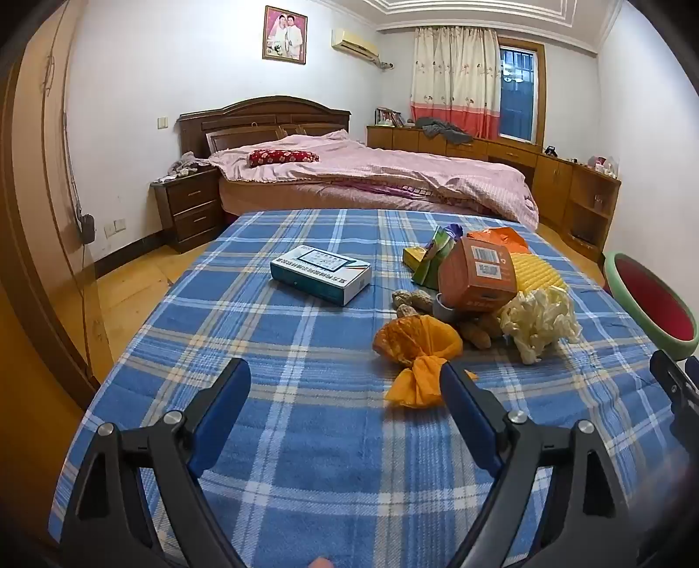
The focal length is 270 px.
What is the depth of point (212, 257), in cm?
31.5
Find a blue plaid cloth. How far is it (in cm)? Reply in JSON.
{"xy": [306, 437], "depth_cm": 13.0}
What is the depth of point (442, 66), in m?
2.479
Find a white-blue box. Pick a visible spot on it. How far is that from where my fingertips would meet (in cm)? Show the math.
Where the fingertips would meet: at (345, 359), depth ~ 13.1 cm
White-blue box: at (321, 273), depth ~ 23.8 cm
Forward = object depth - fingertip depth = 23.8 - 13.1 = 10.7 cm
Right of the fingertips ~ -2.2 cm
Down from the fingertips ~ -4.8 cm
Total distance = sqrt(forward**2 + right**2 + down**2) = sqrt(10.7**2 + (-2.2)**2 + (-4.8)**2) = 11.9 cm
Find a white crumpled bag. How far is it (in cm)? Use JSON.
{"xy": [542, 319], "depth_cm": 15.9}
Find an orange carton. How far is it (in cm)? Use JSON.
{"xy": [476, 275], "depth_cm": 16.7}
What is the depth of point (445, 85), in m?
2.614
